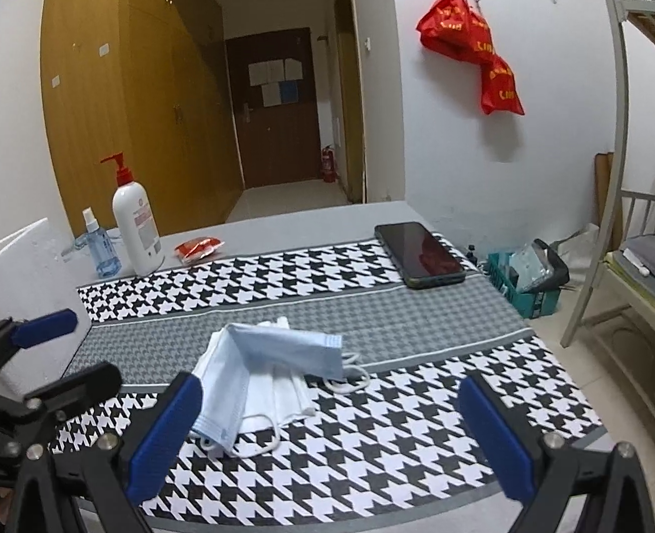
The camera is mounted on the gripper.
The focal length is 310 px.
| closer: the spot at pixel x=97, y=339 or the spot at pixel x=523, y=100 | the spot at pixel x=97, y=339 |
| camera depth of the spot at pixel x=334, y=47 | 2.4 metres |
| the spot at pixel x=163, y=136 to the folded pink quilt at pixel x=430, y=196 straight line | folded pink quilt not visible |
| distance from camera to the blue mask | 0.2 metres |
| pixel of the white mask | x=279, y=397 |
